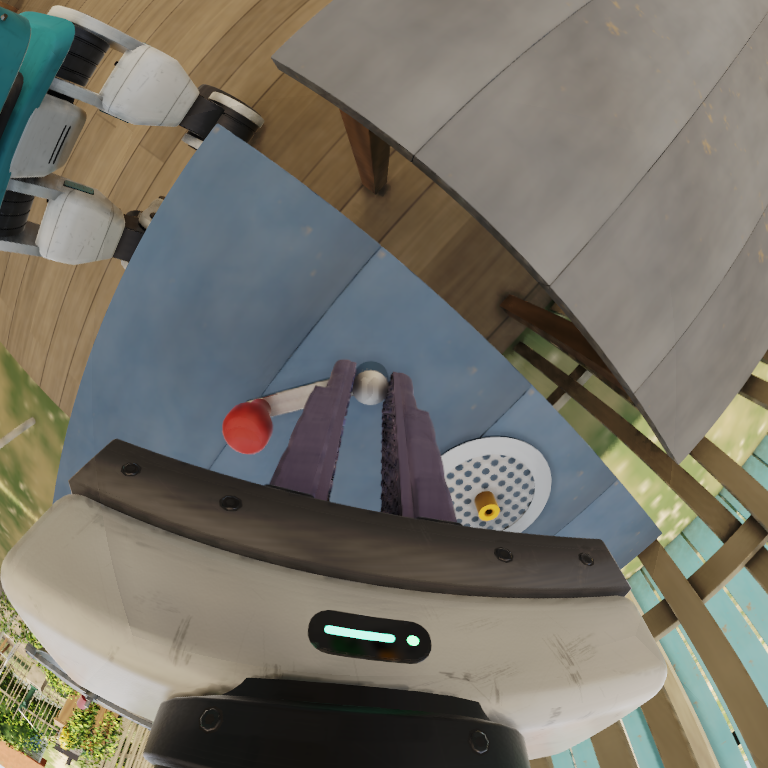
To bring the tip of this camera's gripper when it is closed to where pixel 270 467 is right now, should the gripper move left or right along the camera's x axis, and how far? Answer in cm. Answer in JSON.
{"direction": "left", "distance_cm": 8.5}

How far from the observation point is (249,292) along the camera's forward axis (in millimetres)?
240

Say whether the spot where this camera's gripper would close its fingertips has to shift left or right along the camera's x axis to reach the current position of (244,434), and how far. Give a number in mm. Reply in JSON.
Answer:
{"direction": "left", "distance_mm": 64}

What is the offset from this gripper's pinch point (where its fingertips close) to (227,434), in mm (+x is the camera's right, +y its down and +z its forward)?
(-75, 26, -23)

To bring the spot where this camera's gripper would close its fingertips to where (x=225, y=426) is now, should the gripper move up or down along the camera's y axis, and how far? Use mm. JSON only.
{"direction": "down", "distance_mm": 21}

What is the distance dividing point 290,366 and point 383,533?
0.670 feet

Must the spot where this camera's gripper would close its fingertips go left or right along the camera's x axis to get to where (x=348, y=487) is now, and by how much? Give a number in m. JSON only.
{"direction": "left", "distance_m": 0.021}

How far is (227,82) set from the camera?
0.774m

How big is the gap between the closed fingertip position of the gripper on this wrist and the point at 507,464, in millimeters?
151

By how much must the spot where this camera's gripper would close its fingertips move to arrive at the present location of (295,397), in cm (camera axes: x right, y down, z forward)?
(-4.4, 0.7, 0.6)

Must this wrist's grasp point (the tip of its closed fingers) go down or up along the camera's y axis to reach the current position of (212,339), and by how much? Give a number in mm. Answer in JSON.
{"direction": "up", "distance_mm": 34}

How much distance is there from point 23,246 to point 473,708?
724 millimetres

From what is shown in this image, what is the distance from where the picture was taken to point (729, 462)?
0.332 metres

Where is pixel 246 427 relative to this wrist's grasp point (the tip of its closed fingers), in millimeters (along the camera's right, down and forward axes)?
(-63, 21, -26)

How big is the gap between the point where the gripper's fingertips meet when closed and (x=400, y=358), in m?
0.057

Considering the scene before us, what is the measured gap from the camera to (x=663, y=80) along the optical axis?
211 mm

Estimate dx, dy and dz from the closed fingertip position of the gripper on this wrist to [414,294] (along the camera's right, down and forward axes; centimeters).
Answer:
(2.8, -6.1, 3.4)

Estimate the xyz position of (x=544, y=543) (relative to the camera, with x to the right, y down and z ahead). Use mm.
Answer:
(39, 39, 78)

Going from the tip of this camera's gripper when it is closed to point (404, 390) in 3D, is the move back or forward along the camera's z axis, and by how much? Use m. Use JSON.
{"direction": "back", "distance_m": 0.028}

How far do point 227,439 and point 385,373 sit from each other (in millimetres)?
94
